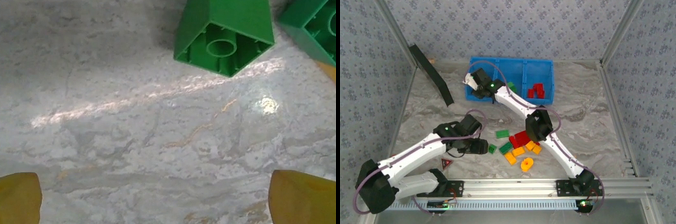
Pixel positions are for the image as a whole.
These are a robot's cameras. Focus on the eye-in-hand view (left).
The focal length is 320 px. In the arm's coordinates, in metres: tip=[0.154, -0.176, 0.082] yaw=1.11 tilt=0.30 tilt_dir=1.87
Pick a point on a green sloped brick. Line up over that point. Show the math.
Green sloped brick: at (223, 22)
Going straight down, the gripper lands at: (122, 105)
Offset right in the image ≈ 0.035 m
Offset up in the image ≈ 0.043 m
Image right, in the arm's axes = (cos(yaw), sin(yaw)) = (cos(1.11), sin(1.11)) = (0.445, 0.896)
Image up, in the arm's axes = (-sin(yaw), cos(yaw)) = (-0.896, 0.445)
Move = offset right × image right + offset up × image up = 0.035 × (0.445, 0.896) + 0.043 × (-0.896, 0.445) = (-0.023, 0.050) m
Goal = tip + move = (0.154, -0.176) + (-0.023, 0.050) = (0.131, -0.126) m
Length of the move = √((-0.023)² + 0.050²) = 0.055 m
Lined up before moving (within 0.02 m)? 0.055 ≥ 0.02, so no
